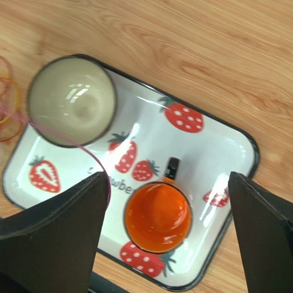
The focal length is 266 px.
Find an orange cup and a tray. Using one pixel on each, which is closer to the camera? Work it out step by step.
Orange cup: at (158, 216), depth ~ 37.2 cm
Tray: at (224, 145), depth ~ 41.4 cm
Compare the depths: 37.2 < 41.4
Closer: orange cup
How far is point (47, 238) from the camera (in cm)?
7.7
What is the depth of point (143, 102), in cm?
42.9
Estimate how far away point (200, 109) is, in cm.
40.8
